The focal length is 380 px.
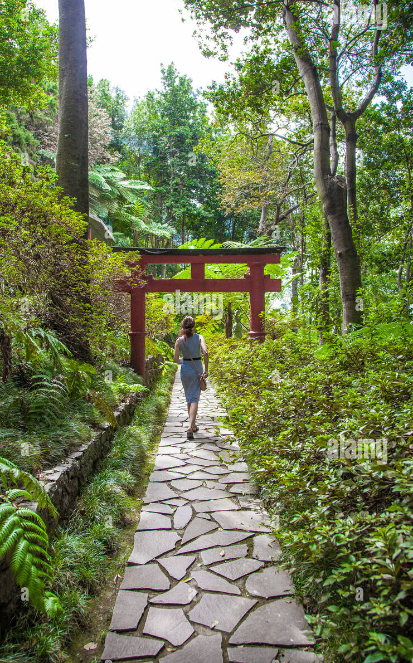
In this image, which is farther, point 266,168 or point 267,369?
point 266,168

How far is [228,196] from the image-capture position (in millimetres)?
17912

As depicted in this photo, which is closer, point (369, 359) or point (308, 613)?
point (308, 613)

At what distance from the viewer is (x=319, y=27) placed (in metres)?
6.71

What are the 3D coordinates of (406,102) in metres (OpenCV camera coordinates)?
(6.80, -7.81, 13.13)

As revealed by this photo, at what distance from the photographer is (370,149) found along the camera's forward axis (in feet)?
46.7

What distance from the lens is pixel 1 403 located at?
130 inches

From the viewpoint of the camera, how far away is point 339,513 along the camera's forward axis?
2.17m

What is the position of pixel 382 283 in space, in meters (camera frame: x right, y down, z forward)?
(8.51, -2.35, 18.71)

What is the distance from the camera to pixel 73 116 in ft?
19.4

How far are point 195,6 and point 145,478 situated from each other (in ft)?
29.2

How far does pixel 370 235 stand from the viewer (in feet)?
48.8

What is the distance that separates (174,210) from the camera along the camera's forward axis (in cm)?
2587

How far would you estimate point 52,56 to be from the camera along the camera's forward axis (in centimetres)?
1076

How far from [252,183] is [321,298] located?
11.1 m

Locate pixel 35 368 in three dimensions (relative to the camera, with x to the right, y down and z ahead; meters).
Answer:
(-1.88, 0.40, 4.09)

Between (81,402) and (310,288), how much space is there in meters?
5.99

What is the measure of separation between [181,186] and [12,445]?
25.6 m

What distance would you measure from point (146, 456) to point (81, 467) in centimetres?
171

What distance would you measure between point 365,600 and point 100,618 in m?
1.54

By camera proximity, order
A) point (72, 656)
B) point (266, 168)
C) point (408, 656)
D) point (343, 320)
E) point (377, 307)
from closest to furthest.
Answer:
point (408, 656) → point (72, 656) → point (377, 307) → point (343, 320) → point (266, 168)

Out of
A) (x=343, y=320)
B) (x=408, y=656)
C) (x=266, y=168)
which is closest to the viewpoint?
(x=408, y=656)

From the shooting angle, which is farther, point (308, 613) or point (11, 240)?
point (11, 240)
